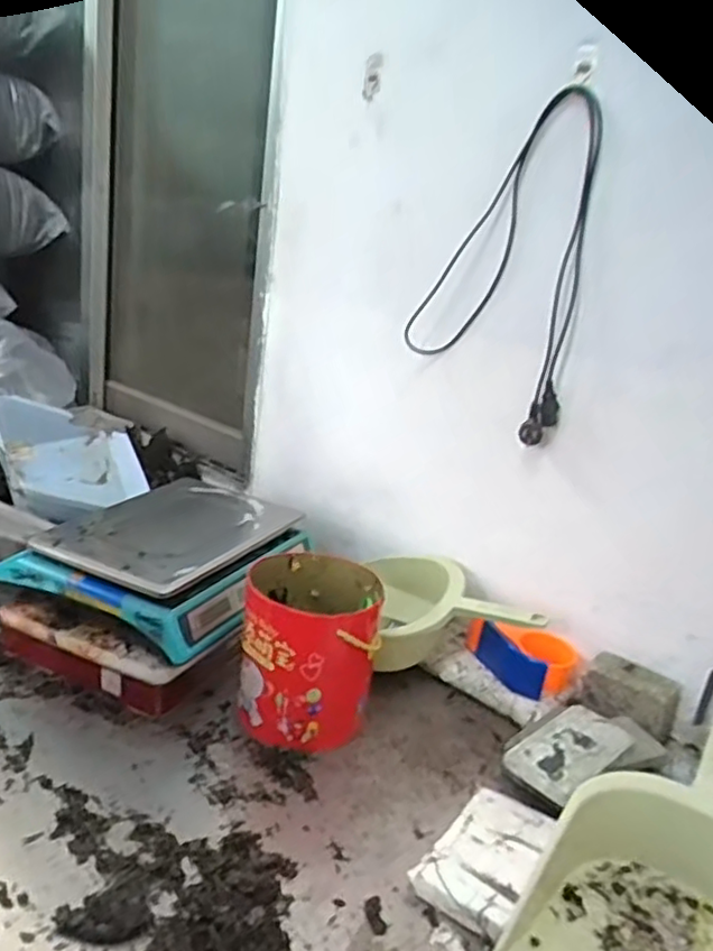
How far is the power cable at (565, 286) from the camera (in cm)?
95.2
